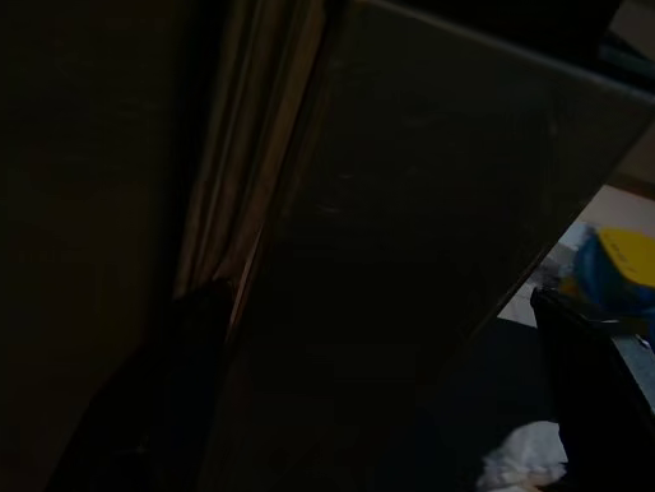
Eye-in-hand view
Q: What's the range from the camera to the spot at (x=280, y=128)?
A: That's 7.6 centimeters.
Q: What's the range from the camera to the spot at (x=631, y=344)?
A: That's 7.8 centimeters.
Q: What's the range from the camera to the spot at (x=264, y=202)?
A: That's 8.5 centimeters.
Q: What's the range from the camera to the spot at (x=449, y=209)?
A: That's 8.1 centimeters.
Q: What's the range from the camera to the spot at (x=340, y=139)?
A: That's 7.1 centimeters.
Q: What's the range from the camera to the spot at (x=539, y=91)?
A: That's 6.9 centimeters.
